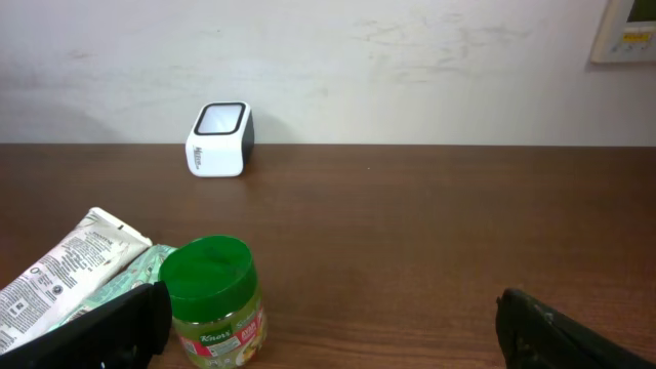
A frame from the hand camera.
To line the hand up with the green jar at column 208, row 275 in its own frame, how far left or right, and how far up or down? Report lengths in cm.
8.1 cm to the left; 8.1 cm down.
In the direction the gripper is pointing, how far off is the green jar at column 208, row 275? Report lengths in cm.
10.9 cm.
